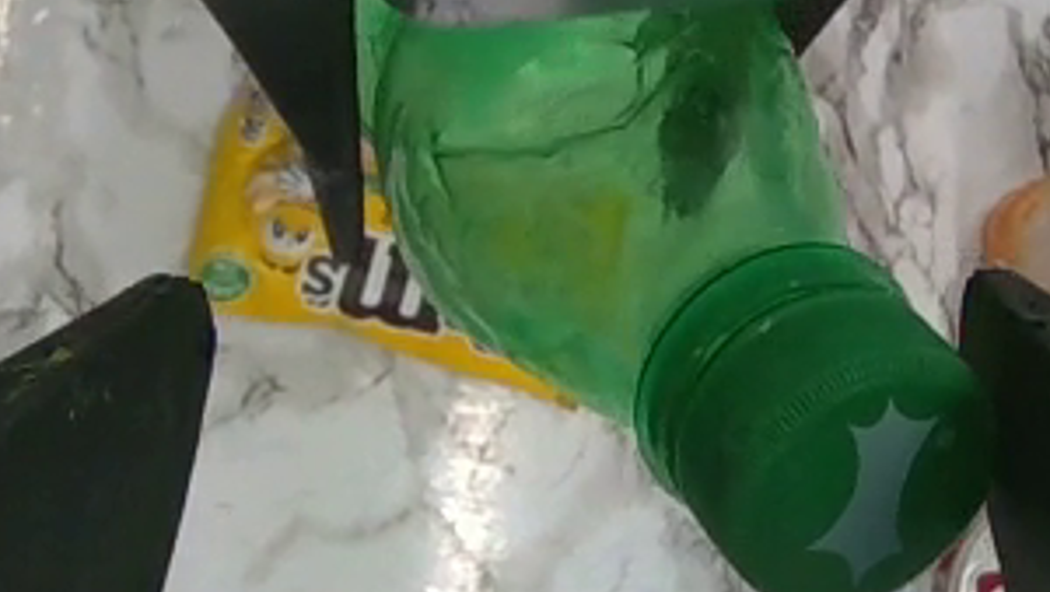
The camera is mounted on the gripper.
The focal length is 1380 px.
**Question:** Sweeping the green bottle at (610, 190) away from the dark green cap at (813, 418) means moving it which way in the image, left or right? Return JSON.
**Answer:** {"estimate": "left"}

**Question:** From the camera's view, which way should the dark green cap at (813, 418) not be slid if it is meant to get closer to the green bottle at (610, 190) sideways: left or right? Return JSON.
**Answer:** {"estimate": "right"}

